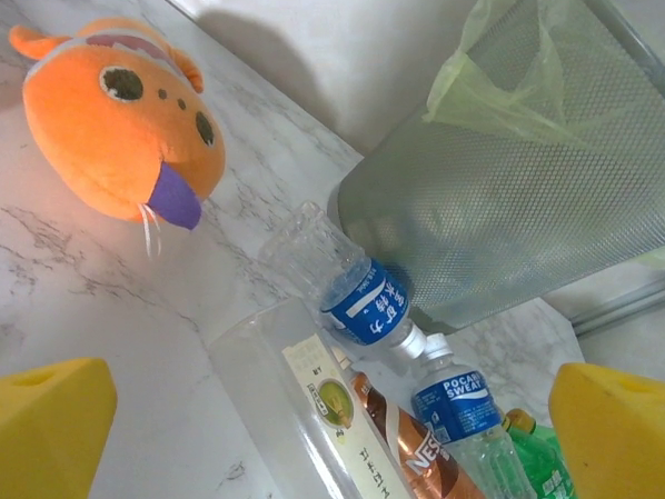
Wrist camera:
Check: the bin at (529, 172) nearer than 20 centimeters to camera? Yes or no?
No.

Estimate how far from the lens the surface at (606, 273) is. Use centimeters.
75.4 centimeters.

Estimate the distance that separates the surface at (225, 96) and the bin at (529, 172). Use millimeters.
306 millimeters.

